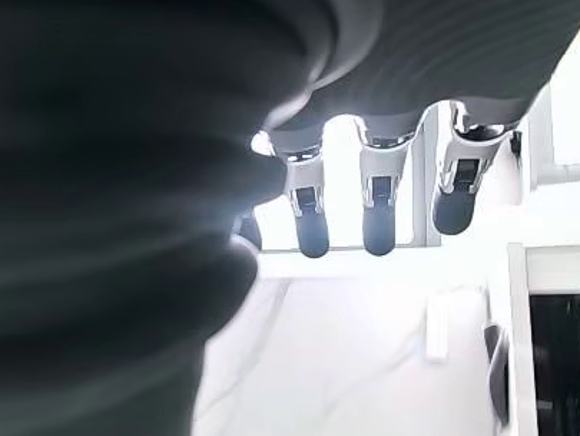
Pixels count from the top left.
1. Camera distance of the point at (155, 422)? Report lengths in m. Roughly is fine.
The camera is 0.07 m from the point at (155, 422).
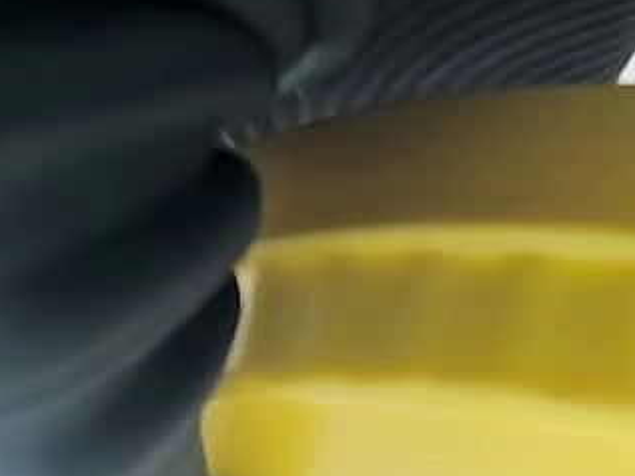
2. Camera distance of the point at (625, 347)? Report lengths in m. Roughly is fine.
The camera is 0.07 m from the point at (625, 347).
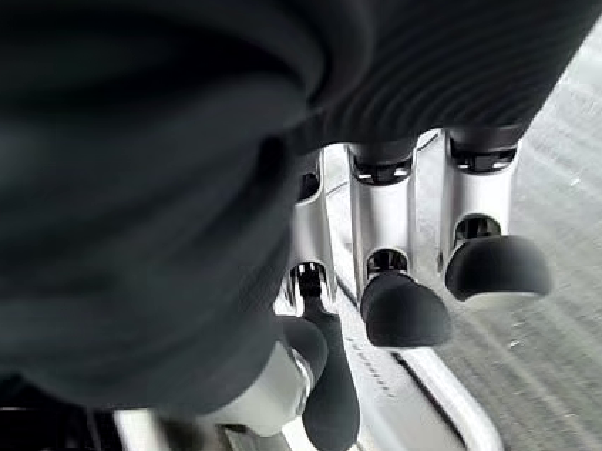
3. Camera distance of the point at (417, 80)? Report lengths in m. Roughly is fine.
The camera is 0.08 m from the point at (417, 80).
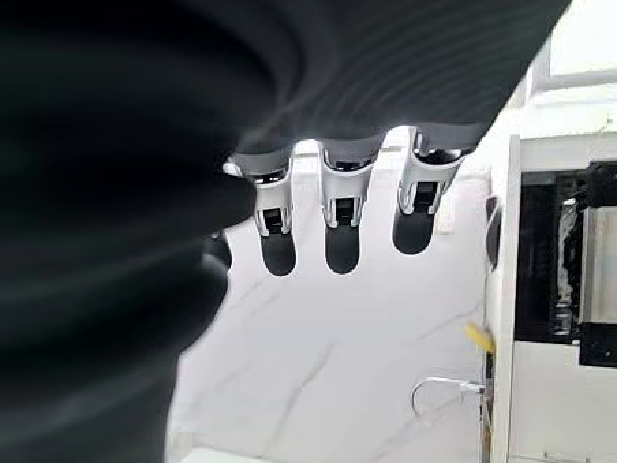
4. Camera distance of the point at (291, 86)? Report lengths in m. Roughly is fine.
The camera is 0.07 m from the point at (291, 86).
